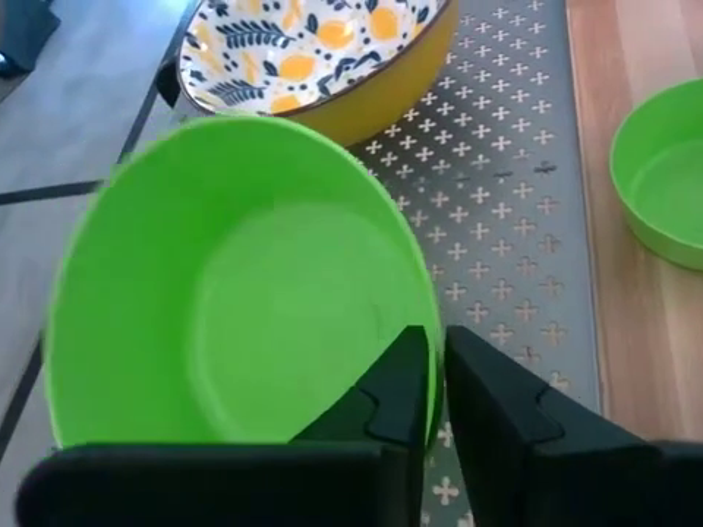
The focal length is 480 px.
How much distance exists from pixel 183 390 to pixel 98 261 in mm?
42

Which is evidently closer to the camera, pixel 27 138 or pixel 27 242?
pixel 27 242

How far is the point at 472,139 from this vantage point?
19.2cm

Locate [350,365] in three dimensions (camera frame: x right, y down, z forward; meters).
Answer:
(0.000, 0.027, 0.128)

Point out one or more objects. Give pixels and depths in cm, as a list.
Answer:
- stand (510, 220): 16.9 cm

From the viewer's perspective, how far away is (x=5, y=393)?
1.62 meters

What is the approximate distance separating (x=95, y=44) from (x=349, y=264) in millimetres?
3274

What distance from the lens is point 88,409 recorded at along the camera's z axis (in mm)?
121

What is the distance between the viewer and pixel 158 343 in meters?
0.14

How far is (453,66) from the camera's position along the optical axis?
215 mm

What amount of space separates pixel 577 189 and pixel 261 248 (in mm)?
112

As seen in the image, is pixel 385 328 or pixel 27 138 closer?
pixel 385 328

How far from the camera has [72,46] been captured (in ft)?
9.55

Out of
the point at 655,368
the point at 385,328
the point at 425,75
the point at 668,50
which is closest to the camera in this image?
the point at 385,328

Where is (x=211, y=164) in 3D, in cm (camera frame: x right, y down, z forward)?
(-3.5, -2.5, 12.5)

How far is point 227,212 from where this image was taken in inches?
5.45

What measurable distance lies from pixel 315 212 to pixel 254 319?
1.43 inches

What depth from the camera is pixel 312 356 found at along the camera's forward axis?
0.13 meters
